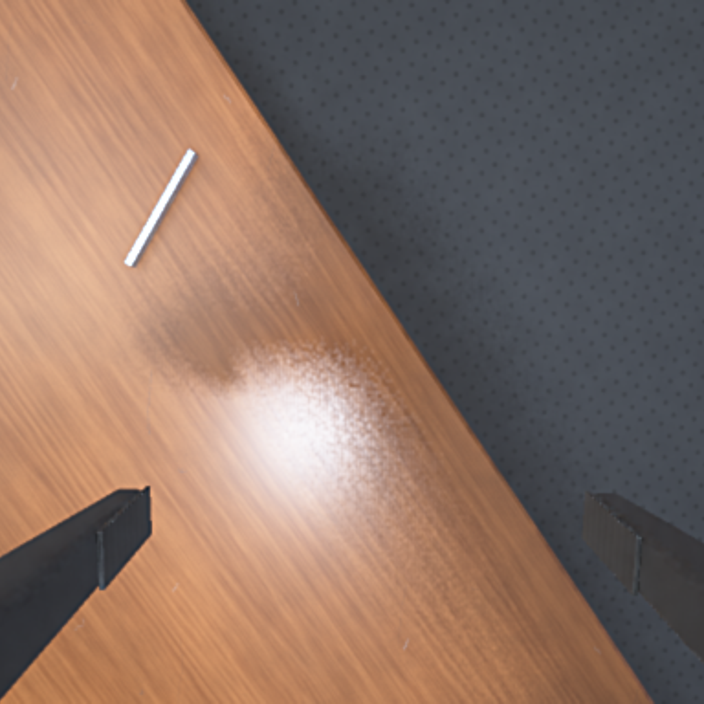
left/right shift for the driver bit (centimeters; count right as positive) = -8.9
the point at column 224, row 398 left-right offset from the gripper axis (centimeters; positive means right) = -6.4
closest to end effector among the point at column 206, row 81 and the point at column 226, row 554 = point at column 226, row 554
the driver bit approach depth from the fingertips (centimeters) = 11.8
